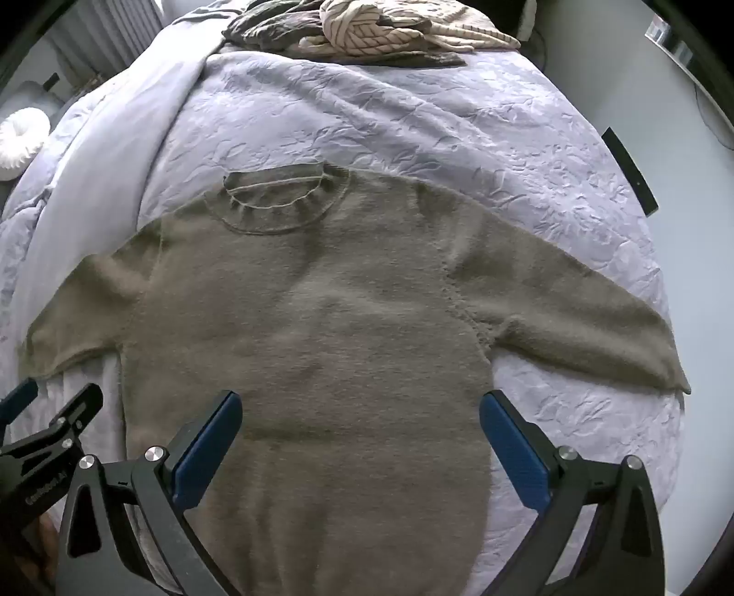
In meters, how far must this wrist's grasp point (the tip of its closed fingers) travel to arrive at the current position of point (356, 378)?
0.117

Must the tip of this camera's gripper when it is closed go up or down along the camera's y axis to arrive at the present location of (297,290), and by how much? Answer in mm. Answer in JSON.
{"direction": "up", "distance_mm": 58}

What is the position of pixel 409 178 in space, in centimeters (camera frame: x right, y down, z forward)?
(5.5, -15.1, 28.8)

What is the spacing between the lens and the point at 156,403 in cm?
23.9

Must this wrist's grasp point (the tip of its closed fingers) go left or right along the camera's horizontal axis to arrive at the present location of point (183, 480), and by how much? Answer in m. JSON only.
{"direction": "left", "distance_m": 0.054}

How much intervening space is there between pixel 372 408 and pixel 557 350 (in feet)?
0.634

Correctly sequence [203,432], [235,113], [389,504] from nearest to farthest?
[203,432] → [389,504] → [235,113]

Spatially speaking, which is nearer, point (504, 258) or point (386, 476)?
point (386, 476)

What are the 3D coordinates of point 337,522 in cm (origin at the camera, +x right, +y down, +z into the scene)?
(-2.1, 18.9, 20.7)

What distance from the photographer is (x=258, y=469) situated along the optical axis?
0.728 feet

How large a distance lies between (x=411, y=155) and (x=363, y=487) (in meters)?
0.351

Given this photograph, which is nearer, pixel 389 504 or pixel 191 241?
pixel 389 504

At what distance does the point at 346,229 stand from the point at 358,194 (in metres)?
0.046

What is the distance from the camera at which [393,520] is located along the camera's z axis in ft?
0.685

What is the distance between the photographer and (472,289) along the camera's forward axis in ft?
0.854

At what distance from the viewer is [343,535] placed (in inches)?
7.98

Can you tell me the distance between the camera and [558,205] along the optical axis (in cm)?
27.0

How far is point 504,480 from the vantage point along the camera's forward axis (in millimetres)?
213

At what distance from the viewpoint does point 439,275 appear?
0.265m

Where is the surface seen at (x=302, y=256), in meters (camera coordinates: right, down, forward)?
(-0.058, -0.056, 0.273)

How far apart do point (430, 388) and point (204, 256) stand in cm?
27.1

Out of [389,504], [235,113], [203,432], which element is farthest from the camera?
[235,113]

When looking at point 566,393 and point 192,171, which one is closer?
point 566,393

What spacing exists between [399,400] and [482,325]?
104 mm

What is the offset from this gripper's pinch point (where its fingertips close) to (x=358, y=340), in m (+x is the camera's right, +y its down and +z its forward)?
(-0.003, -0.013, 0.123)

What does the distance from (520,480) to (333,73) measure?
1.571 ft

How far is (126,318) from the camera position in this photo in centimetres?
26.0
